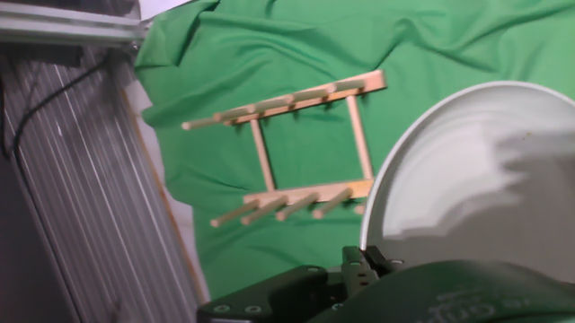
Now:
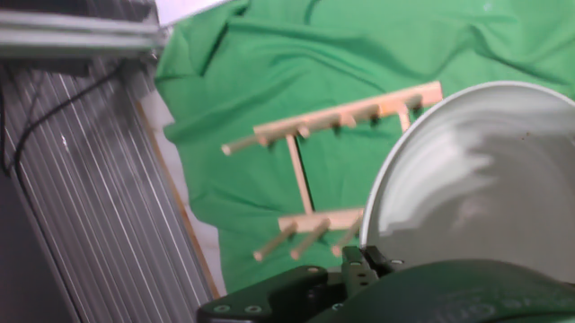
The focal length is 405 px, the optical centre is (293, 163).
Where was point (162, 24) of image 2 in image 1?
[143, 19]
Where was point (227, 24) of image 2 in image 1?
[199, 18]
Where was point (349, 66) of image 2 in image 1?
[304, 56]
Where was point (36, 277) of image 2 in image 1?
[31, 256]
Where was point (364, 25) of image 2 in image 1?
[317, 18]
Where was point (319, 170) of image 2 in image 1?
[280, 151]
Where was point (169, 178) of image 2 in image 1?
[150, 161]
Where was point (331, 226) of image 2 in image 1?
[289, 201]
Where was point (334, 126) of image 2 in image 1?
[293, 110]
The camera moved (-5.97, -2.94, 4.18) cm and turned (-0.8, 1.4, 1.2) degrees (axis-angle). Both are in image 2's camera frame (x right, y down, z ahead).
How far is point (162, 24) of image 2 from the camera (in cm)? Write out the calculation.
In image 1: (143, 19)
Lens distortion: small
With the camera's turn undone = (143, 19) rotated by (0.8, -1.4, -1.2) degrees = (128, 15)
Shift in x = 128 - 162 = -34 px
Pixels from centre = 128 - 293 = -165 px
Depth = (focal length * move right - pixels from centre * move ahead) / shift = (405 * (-5.97) - (-165) * 4.18) / (-34) = (-2417.85 - (-689.7)) / (-34) = -1728.15 / (-34) = 50.8 cm
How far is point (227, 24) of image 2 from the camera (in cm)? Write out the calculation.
In image 1: (199, 18)
Lens distortion: small
With the camera's turn undone = (199, 18) rotated by (0.8, -1.4, -1.2) degrees = (185, 13)
Shift in x = 185 - 227 = -42 px
Pixels from centre = 185 - 293 = -108 px
Depth = (focal length * move right - pixels from centre * move ahead) / shift = (405 * (-5.97) - (-108) * 4.18) / (-42) = (-2417.85 - (-451.44)) / (-42) = -1966.41 / (-42) = 46.8 cm
